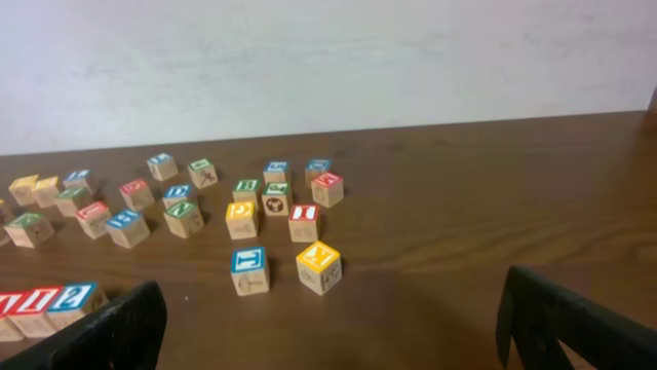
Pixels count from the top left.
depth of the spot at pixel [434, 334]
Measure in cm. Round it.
About 26 centimetres.
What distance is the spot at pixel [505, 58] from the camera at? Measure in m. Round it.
About 0.55 metres.
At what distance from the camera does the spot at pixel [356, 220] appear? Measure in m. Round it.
About 0.40 metres.
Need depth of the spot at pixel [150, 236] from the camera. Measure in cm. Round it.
About 40 centimetres.
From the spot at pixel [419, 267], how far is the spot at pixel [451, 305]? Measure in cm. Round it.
About 5 centimetres.
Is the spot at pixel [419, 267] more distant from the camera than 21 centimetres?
Yes.
